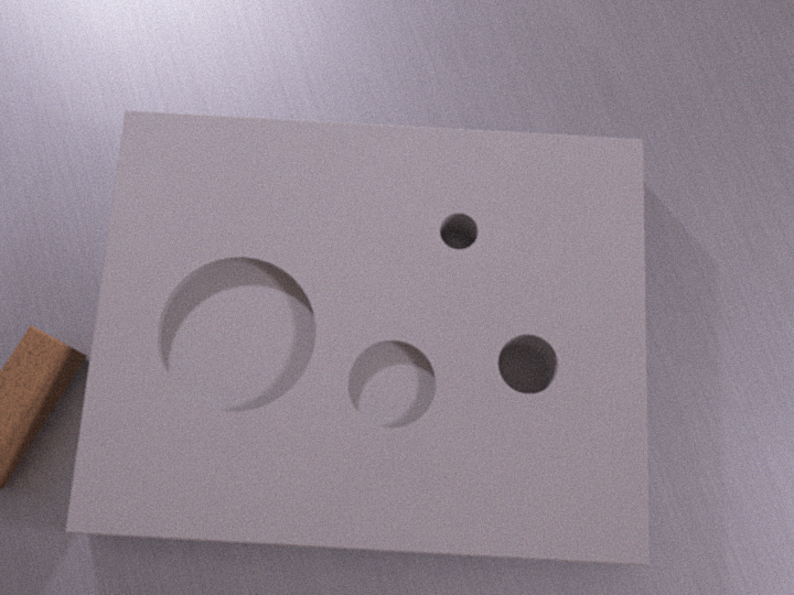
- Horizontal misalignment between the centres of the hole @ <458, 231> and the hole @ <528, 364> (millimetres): 52
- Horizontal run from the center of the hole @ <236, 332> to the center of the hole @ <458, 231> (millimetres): 83
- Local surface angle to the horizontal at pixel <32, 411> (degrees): 89
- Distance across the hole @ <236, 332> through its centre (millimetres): 53
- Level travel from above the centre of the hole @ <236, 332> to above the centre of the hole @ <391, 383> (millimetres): 55
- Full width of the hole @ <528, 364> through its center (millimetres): 20
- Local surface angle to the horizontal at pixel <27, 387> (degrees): 0
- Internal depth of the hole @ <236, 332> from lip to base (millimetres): 4
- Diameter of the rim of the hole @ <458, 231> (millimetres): 13
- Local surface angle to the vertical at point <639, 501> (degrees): 90
